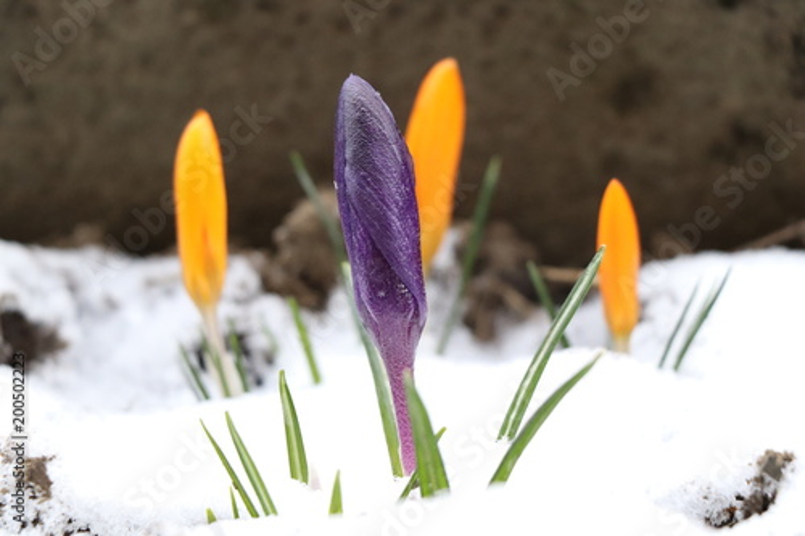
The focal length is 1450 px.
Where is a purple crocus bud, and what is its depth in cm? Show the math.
Position in the image: (380, 235)
Edge pixels: (358, 78), (412, 467)
Span in pixels = sqrt((412 - 358)**2 + (467 - 78)**2) = 393 px
True span ~ 6.0 cm
Distance = focal length * true span / span in pixels = 1450 * 6.0 / 393 = 22.1 cm
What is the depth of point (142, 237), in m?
0.354
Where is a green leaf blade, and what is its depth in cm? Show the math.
Position in the image: (472, 247)
Edge pixels: (441, 353), (498, 156)
Span in pixels = sqrt((498 - 441)**2 + (353 - 156)**2) = 205 px
True span ~ 4.6 cm
Distance = focal length * true span / span in pixels = 1450 * 4.6 / 205 = 32.5 cm
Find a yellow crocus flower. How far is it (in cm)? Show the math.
Position in the image: (203, 232)
Edge pixels: (194, 116), (226, 393)
Span in pixels = sqrt((226 - 194)**2 + (393 - 116)**2) = 279 px
True span ~ 5.2 cm
Distance = focal length * true span / span in pixels = 1450 * 5.2 / 279 = 27.0 cm
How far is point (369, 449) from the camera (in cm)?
25.3
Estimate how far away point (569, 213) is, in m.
0.357
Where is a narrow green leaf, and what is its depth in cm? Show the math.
Position in the image: (377, 380)
Edge pixels: (345, 263), (401, 475)
Span in pixels = sqrt((401 - 345)**2 + (475 - 263)**2) = 219 px
True span ~ 3.7 cm
Distance = focal length * true span / span in pixels = 1450 * 3.7 / 219 = 24.5 cm
